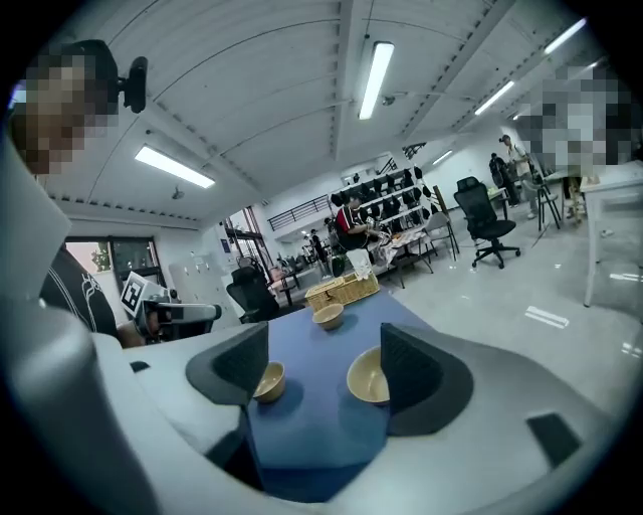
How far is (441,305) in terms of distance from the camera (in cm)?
133.0

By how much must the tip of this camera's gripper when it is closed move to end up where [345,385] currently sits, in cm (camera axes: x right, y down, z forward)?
(4.9, 22.0, 14.1)

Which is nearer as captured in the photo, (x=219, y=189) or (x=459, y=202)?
(x=459, y=202)

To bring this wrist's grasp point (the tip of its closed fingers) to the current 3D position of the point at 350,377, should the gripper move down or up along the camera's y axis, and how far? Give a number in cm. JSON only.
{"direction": "down", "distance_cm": 16.4}

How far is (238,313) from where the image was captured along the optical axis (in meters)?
3.131

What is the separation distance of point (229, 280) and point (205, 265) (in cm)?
76.0

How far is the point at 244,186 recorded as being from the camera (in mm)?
2724

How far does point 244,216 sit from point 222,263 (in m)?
1.719

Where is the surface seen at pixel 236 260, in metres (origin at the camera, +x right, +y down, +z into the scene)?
(-2.874, 0.270, 4.555)

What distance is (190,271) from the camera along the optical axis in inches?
90.10

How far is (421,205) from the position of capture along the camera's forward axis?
8.733 feet

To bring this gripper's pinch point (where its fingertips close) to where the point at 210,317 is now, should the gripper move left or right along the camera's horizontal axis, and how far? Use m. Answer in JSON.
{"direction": "left", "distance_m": 0.169}

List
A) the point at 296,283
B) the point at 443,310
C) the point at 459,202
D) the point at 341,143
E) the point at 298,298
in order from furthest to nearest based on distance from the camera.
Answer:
the point at 296,283 > the point at 298,298 > the point at 341,143 > the point at 459,202 > the point at 443,310

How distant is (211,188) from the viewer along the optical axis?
245.8 cm

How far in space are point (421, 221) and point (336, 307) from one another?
3.022m

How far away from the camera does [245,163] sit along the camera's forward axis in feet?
7.639

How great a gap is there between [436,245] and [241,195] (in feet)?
15.361

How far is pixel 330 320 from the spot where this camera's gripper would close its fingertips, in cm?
39.3

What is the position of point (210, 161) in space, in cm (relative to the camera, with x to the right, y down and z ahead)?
(-163.3, -129.7, 167.9)

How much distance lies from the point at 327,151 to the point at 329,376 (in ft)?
12.098

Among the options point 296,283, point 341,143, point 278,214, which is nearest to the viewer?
point 341,143

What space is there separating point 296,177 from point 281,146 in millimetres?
1031

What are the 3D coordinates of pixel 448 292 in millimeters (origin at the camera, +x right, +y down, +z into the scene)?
(1453, 473, 1450)

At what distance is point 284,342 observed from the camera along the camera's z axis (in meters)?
0.511

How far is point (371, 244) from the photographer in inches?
106.52

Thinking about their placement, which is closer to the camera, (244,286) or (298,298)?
(244,286)

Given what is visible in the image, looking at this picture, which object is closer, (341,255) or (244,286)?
(244,286)
